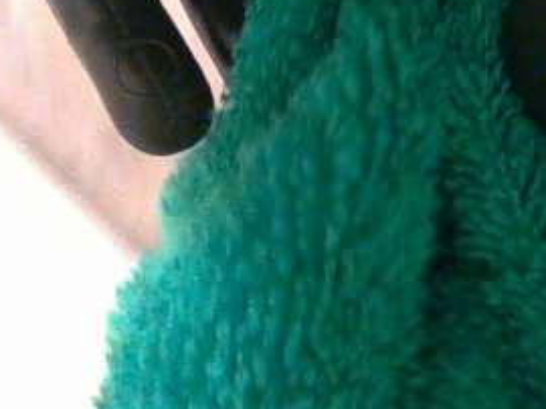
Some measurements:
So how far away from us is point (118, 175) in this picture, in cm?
60.2
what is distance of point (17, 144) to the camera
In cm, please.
59.3
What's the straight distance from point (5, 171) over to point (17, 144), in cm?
2.0
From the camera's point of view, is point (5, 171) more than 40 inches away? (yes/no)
no
